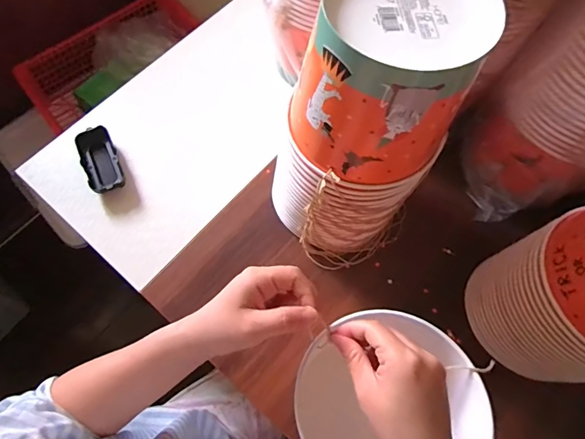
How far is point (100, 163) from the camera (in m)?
0.577
